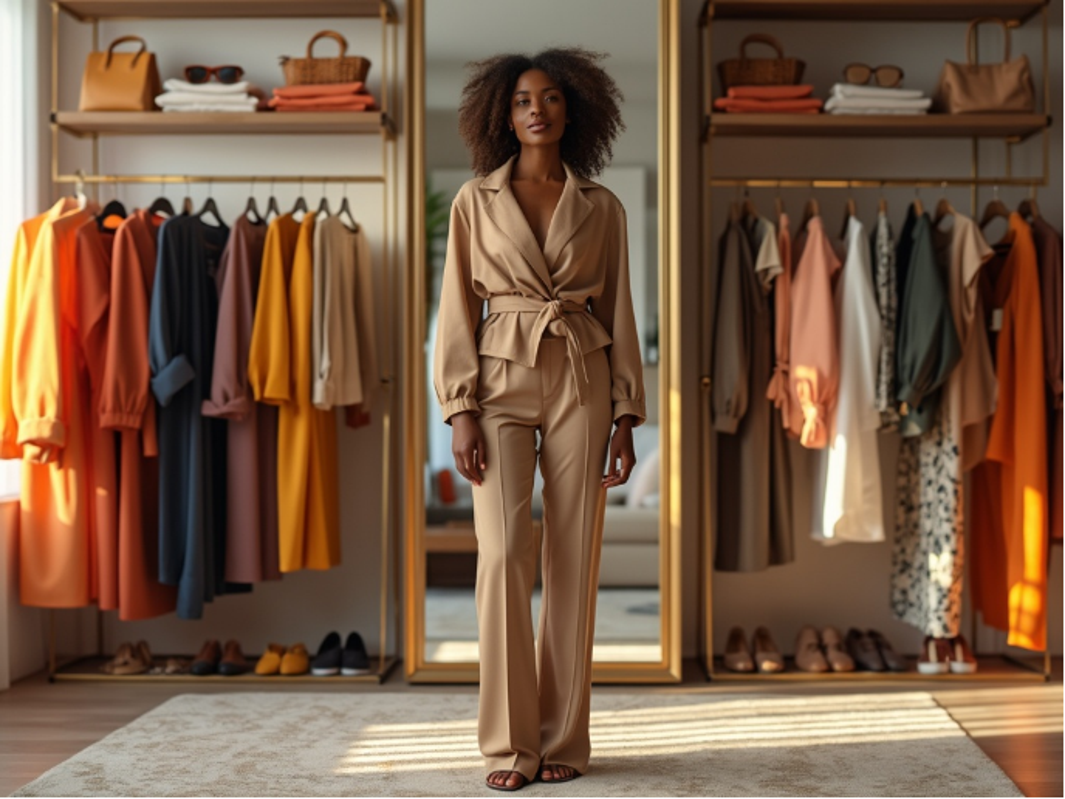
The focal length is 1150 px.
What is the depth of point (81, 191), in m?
3.902
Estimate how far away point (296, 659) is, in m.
3.861
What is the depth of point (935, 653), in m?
3.877
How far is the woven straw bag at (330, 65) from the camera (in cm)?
390.4
